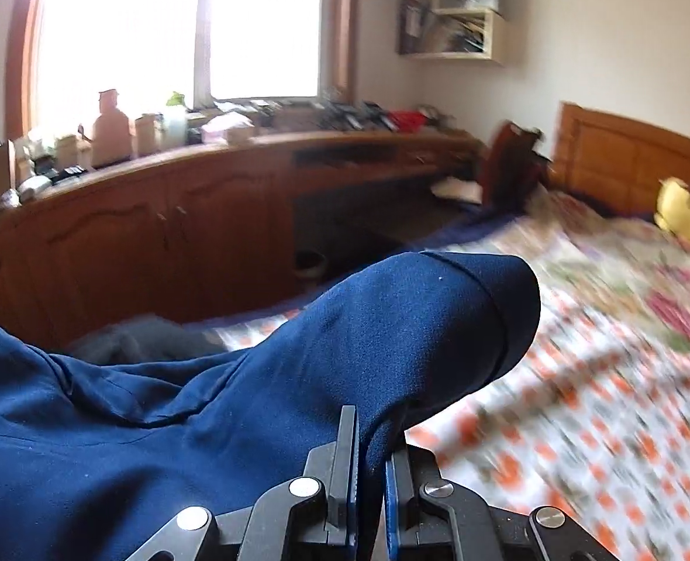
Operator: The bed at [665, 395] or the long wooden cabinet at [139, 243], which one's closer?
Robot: the bed
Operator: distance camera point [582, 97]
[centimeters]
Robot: 119.7 centimeters
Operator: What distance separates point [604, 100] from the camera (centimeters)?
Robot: 113.1 centimeters
